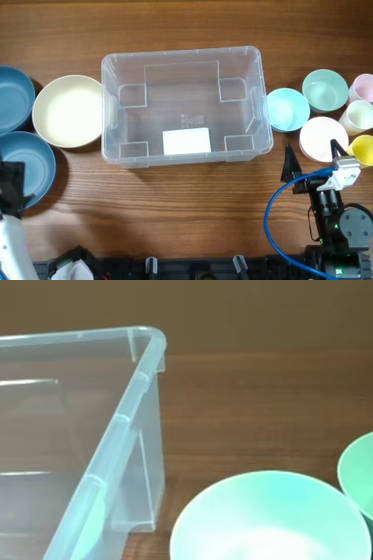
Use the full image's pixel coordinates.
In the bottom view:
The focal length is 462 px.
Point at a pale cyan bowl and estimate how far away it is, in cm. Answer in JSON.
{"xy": [271, 542], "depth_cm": 32.5}
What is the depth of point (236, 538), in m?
0.325
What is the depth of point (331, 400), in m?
0.500
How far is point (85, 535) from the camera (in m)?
0.190
